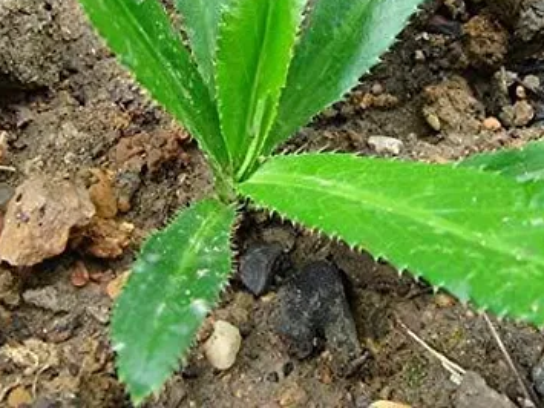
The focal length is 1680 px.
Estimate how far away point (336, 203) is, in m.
0.420
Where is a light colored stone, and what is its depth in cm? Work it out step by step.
Position in the image: (222, 345)
Endpoints: (219, 368), (226, 321)
Apparent size = √((226 − 219)² + (368 − 321)²) = 48 px
True size ≈ 1.3 cm
Depth = focal length × true size / apparent size = 1680 × 1.3 / 48 = 45.5 cm
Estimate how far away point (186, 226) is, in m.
0.438
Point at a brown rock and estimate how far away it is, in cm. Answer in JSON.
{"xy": [42, 221], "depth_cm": 44.2}
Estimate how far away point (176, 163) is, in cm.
48.5
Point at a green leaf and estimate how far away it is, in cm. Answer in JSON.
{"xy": [262, 22], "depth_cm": 45.3}
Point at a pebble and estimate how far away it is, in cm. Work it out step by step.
Position in the image: (317, 315)
Endpoints: (302, 269), (339, 370)
Apparent size = √((339 − 302)² + (370 − 269)²) = 108 px
True size ≈ 2.9 cm
Depth = focal length × true size / apparent size = 1680 × 2.9 / 108 = 45.1 cm
